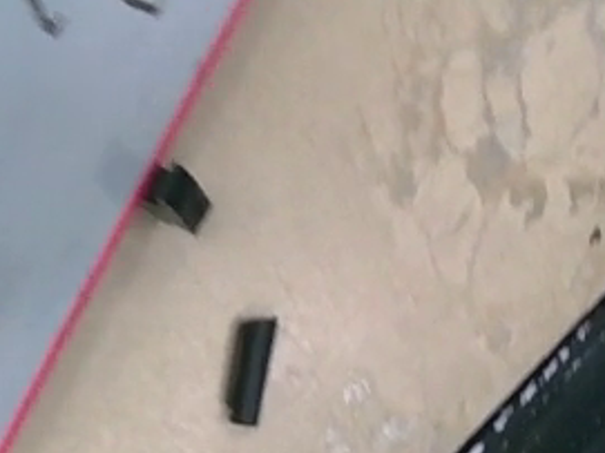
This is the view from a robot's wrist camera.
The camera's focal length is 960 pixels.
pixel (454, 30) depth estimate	41.6 centimetres
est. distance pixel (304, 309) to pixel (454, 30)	13.8 centimetres
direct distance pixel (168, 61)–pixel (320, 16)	10.0 centimetres
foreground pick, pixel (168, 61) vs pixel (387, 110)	pixel (168, 61)
